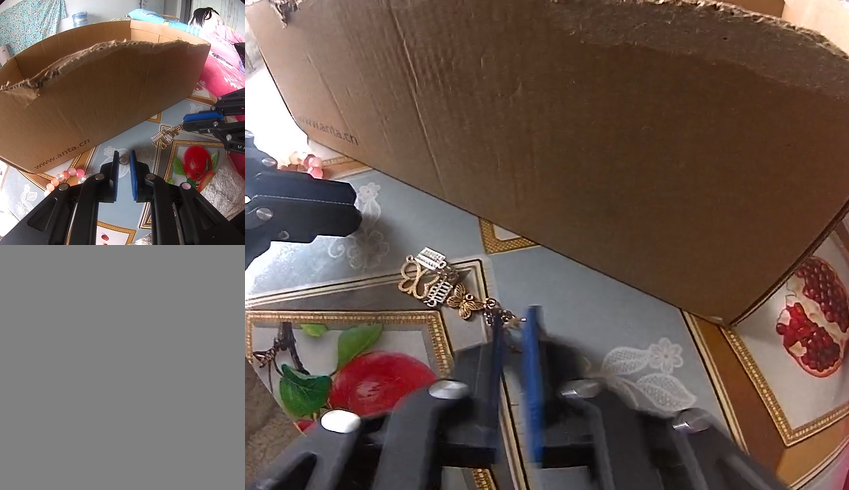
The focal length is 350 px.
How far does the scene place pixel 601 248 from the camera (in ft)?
0.430

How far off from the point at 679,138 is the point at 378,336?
127 mm

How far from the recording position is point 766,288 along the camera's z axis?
0.330ft

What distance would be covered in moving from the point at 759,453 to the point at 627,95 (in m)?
0.131

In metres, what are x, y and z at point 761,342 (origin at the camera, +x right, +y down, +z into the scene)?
(0.090, 0.041, 0.124)

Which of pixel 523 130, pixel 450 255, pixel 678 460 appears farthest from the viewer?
pixel 450 255

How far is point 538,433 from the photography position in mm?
74

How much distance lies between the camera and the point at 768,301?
134mm

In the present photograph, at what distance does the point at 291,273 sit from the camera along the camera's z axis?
14.3cm

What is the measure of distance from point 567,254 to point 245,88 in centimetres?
234.1

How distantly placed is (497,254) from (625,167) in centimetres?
7.6

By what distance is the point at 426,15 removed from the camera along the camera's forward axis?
80mm

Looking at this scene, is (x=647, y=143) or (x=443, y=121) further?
(x=443, y=121)

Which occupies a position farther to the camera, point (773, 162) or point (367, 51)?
point (367, 51)

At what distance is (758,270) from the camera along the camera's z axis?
9.6 centimetres

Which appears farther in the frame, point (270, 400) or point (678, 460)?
point (270, 400)

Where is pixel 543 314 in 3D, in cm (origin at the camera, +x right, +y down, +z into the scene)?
(-0.1, 2.7, 13.5)

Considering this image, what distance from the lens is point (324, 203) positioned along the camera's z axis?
0.440 ft

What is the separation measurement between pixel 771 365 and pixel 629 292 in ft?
0.227

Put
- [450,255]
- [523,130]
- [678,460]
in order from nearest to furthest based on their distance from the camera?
[678,460]
[523,130]
[450,255]

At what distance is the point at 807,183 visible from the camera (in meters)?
0.066

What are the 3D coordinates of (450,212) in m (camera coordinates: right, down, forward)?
(-0.046, -0.016, 0.165)

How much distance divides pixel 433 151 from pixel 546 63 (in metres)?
0.074
